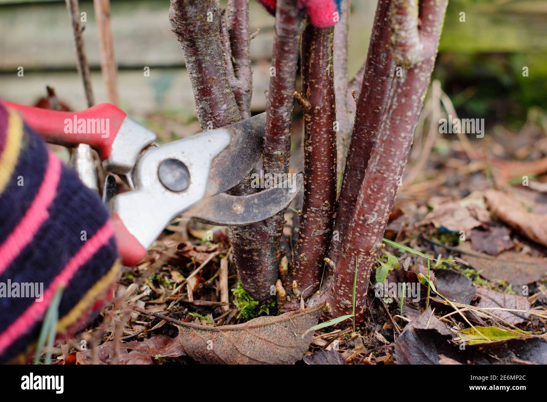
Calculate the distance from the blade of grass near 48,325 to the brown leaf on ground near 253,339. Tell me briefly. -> Straight line: 10.2 cm.
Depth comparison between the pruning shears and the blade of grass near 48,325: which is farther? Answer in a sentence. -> The pruning shears sit farther back.
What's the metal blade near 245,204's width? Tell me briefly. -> Looks like 1.3 cm.
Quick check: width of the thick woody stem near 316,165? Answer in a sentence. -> I'd say 1.5 cm.
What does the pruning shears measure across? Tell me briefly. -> Around 6.0 cm across.
